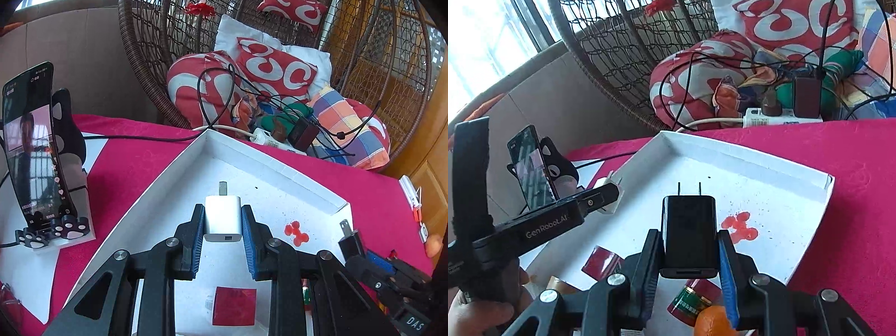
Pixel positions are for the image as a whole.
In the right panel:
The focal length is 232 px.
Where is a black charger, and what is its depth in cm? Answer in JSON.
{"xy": [688, 235], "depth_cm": 11.2}
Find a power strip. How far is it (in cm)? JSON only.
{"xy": [783, 119], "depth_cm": 31.7}
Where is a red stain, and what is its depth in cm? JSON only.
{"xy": [738, 224], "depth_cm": 22.7}
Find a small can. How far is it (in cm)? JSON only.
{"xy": [690, 302], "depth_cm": 16.0}
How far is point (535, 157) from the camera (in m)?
0.310
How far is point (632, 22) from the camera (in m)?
0.508
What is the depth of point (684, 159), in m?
0.334
